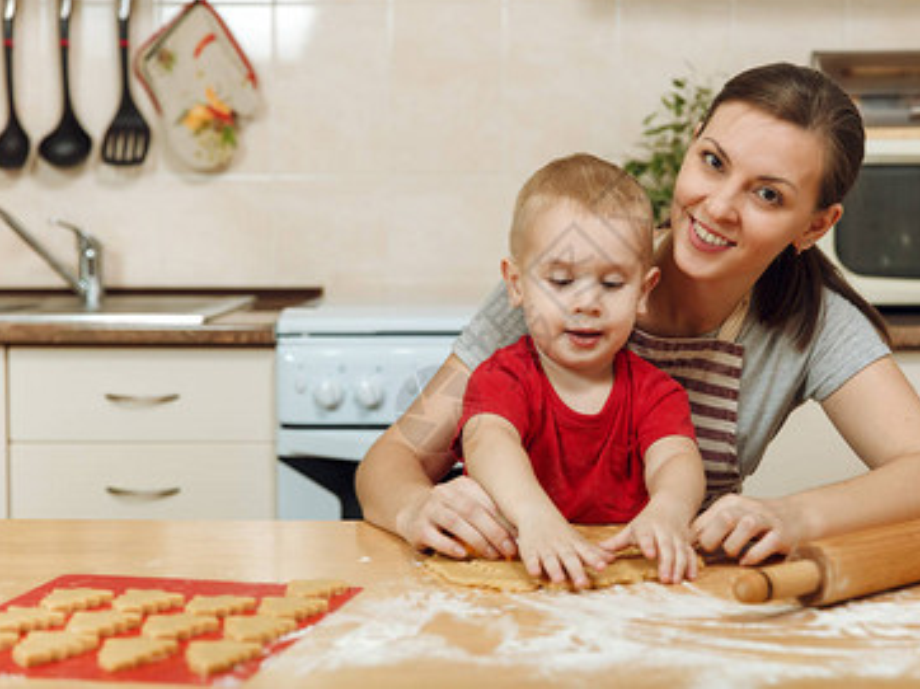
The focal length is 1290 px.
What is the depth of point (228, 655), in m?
0.805
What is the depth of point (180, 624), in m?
0.865
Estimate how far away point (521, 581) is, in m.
1.031
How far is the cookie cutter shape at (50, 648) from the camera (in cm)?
82.6
